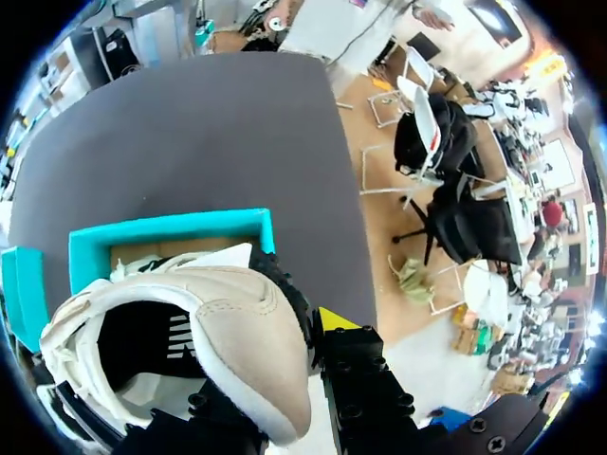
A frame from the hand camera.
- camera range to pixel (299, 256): 15.8 inches
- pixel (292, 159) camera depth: 17.2 inches
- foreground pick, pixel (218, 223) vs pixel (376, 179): Pixel (218, 223)
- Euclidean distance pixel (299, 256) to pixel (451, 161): 40.4 inches
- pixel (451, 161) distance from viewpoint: 32.4 inches
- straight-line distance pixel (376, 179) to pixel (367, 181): 3.4 inches
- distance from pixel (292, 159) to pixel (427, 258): 54.0 inches
